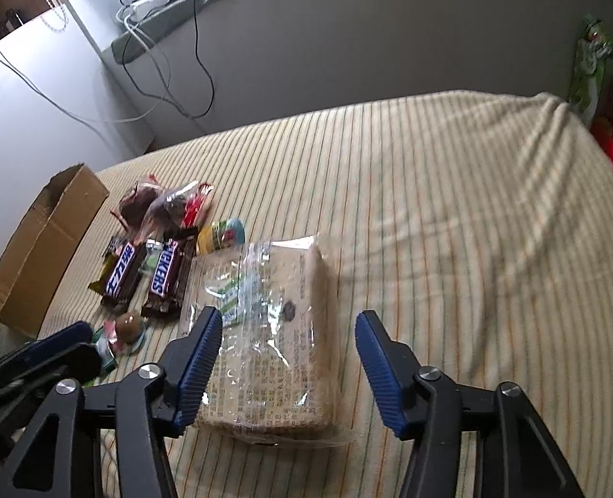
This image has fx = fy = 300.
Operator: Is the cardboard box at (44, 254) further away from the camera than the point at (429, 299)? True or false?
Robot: True.
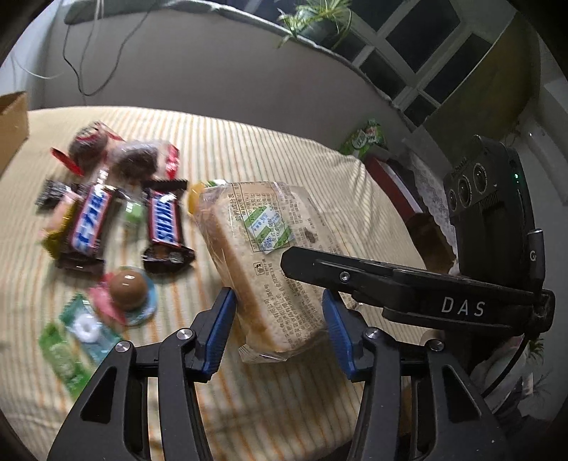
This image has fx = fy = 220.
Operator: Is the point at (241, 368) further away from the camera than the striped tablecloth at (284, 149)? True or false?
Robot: False.
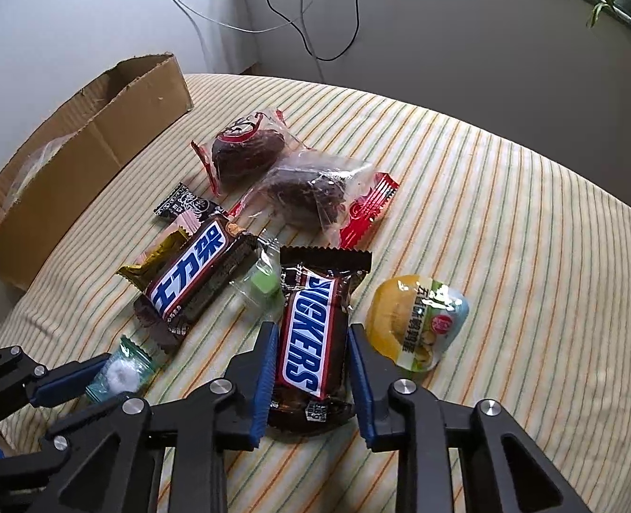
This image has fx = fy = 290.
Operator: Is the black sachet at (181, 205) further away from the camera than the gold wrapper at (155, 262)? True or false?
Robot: True.
